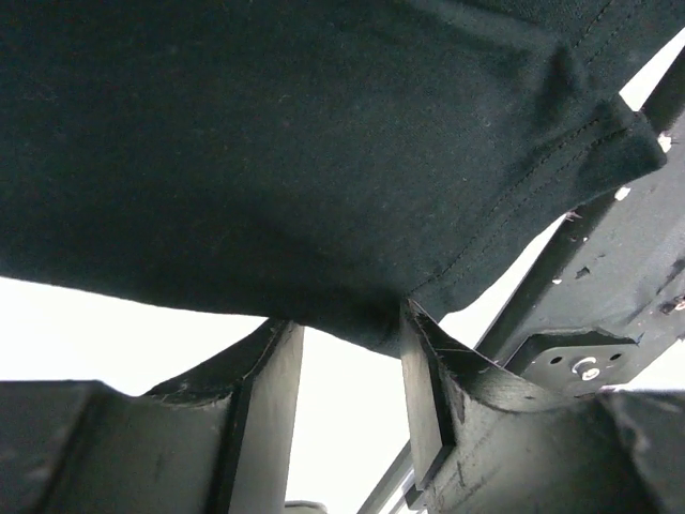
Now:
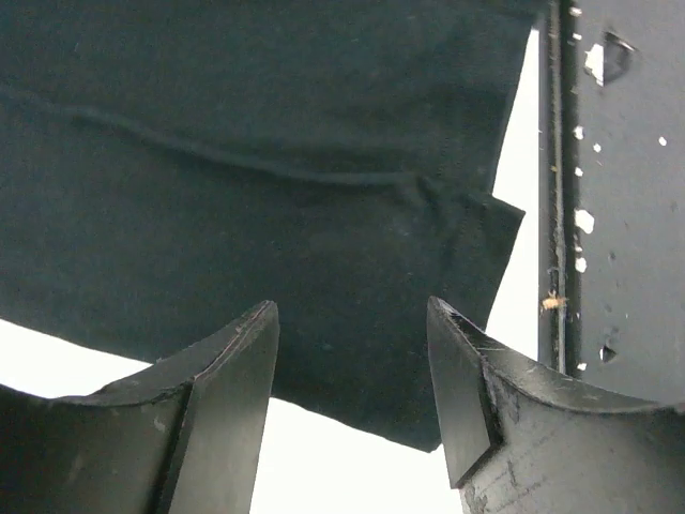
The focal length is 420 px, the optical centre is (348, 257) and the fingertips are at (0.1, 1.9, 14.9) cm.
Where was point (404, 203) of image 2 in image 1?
[512, 77]
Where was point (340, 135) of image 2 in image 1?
out of view
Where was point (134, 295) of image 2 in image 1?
out of view
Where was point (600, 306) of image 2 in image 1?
[608, 234]
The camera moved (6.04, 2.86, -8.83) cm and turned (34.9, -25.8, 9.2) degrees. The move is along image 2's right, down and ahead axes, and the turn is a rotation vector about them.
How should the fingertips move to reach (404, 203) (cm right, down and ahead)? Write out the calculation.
Match in image 1: (512, 77)
Lens distortion: small
With the camera's turn undone = (512, 77) rotated by (-34.9, 25.8, -9.2) degrees = (747, 287)
Shift in x = 747 - 404 = 343 px
Pixels from centre = 747 - 348 = 399 px
Depth = (focal length · move right - pixels from centre · move ahead) / shift = (420 · 6.04 - 399 · (-8.83)) / 343 = (2536.8 - (-3523.17)) / 343 = 6059.97 / 343 = 17.7 cm
Right of the camera = (x - centre x) · depth / focal length = (404 - 348) · 17.7 / 420 = 2.4 cm
Down from the camera = (y - centre y) · depth / focal length = (203 - 257) · 17.7 / 420 = -2.3 cm
Offset = (right, down, depth) - fingertips = (2.4, -2.3, 17.7) - (0.1, 1.9, 14.9) = (2.3, -4.2, 2.8) cm
Between the fingers? no
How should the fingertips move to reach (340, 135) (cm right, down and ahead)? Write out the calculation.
Match in image 1: out of view, so can't triangulate
Depth ≈ 17.8 cm
Right of the camera = (x - centre x) · depth / focal length = (340 - 348) · 17.8 / 420 = -0.3 cm
Down from the camera = (y - centre y) · depth / focal length = (135 - 257) · 17.8 / 420 = -5.2 cm
Offset = (right, down, depth) - fingertips = (-0.3, -5.2, 17.8) - (0.1, 1.9, 14.9) = (-0.4, -7.1, 2.9) cm
Between the fingers? no
